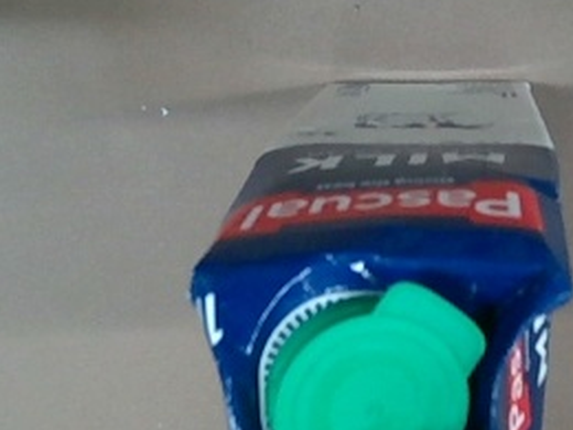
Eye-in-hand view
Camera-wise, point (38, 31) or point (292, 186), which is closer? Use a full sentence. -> From the camera's viewpoint, the closer of point (38, 31) and point (292, 186) is point (292, 186).
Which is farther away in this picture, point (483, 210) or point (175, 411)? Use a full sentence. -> Of point (483, 210) and point (175, 411), the more distant from the viewpoint is point (175, 411).
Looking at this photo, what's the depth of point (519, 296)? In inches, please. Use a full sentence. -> The camera is separated from point (519, 296) by 5.1in.
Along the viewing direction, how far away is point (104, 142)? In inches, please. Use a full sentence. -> The estimated depth of point (104, 142) from the camera is 13.2in.
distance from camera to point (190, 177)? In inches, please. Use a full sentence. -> Looking through the camera, point (190, 177) is about 13.1in away.
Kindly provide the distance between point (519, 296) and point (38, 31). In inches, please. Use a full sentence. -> As the crow flies, point (519, 296) to point (38, 31) is 9.6in.
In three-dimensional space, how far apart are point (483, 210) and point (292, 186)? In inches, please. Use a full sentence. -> The actual distance between point (483, 210) and point (292, 186) is close to 1.6in.
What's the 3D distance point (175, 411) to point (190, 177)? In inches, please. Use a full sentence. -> Point (190, 177) lies at a distance from point (175, 411) of about 4.0in.
